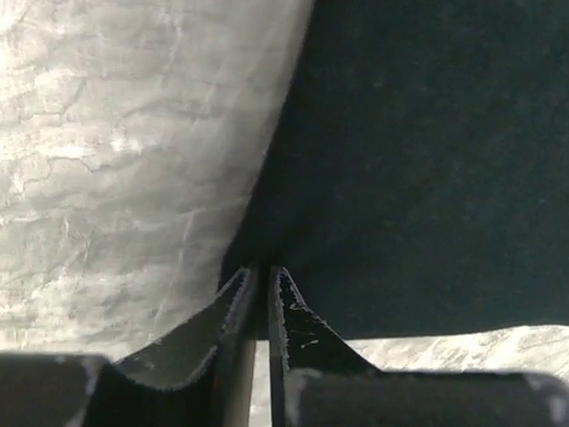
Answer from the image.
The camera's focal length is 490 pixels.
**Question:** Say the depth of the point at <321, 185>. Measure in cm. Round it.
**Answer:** ~14 centimetres

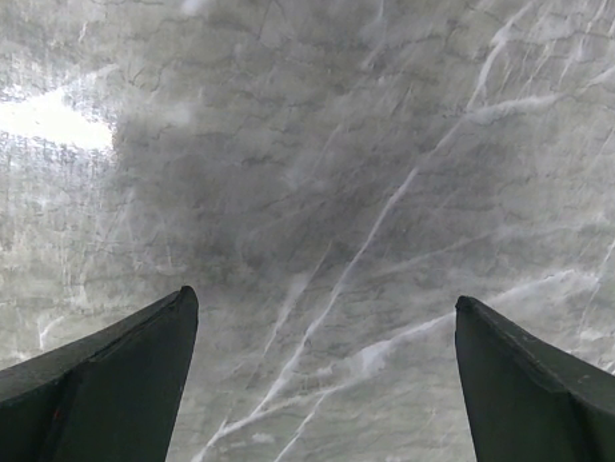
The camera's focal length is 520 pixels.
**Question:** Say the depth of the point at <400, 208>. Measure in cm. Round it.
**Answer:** ~17 centimetres

